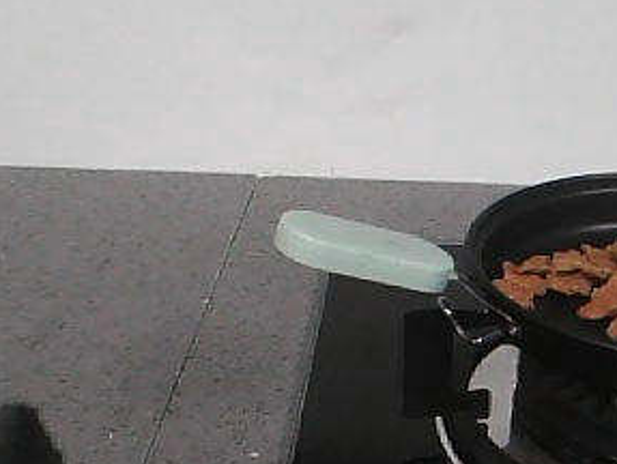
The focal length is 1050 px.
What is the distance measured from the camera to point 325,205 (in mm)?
663

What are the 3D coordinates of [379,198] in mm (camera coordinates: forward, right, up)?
(672, 45, 21)

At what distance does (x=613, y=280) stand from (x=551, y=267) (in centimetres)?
3.1

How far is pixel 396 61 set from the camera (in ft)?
2.169

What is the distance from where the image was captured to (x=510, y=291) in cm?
41.4

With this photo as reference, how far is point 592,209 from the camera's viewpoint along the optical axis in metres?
0.472

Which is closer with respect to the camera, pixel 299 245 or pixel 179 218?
pixel 299 245

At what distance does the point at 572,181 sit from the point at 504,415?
11.5 centimetres

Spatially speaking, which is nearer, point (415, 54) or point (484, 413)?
point (484, 413)

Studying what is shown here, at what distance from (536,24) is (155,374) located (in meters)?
0.320

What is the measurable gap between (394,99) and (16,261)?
0.250m

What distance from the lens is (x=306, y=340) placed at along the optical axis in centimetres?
52.1

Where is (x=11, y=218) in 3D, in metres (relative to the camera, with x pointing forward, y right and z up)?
(0.650, -0.177, 0.008)

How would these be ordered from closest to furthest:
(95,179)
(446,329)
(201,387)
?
(446,329) → (201,387) → (95,179)

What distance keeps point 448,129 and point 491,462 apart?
12.53 inches

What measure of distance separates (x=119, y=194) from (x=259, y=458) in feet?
0.946

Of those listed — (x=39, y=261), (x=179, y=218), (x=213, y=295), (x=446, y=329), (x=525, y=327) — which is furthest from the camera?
(x=179, y=218)

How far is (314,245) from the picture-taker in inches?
13.70

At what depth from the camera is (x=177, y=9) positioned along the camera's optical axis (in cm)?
66.1

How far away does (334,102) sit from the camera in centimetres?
67.8

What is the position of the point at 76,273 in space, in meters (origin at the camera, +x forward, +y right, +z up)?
(0.585, -0.125, -0.023)

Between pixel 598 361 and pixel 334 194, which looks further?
pixel 334 194

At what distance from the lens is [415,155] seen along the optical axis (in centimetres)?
68.9
